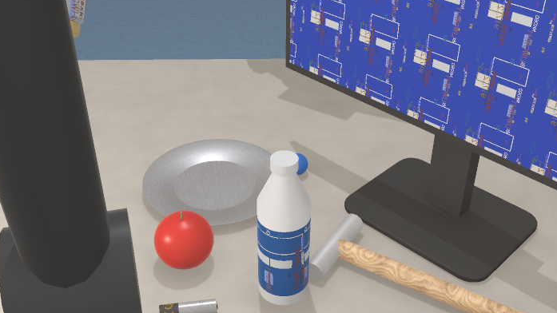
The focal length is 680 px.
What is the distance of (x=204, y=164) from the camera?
3.376ft

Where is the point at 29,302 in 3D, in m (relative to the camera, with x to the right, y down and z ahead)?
(-0.210, 0.123, 0.574)

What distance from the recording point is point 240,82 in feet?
4.09

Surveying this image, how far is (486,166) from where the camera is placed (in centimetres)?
103.2

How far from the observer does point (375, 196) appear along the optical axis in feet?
3.13

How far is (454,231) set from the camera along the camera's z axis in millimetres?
896

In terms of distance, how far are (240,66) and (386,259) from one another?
0.59 meters

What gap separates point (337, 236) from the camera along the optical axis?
2.828 ft

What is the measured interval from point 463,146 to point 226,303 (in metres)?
0.35

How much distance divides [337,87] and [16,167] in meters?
0.57

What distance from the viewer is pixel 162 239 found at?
0.82 metres

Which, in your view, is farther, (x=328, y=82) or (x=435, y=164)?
(x=328, y=82)

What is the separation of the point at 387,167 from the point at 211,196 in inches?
10.66

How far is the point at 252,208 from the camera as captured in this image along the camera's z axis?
0.93 metres

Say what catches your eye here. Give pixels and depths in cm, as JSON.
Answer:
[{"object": "monitor", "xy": [474, 78], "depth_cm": 79.6}, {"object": "battery", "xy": [188, 310], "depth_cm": 77.6}, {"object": "hammer", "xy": [427, 283], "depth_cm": 80.1}, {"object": "bottle", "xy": [284, 232], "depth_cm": 73.8}]

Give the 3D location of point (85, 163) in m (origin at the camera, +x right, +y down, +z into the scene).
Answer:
(-0.146, 0.005, 0.512)
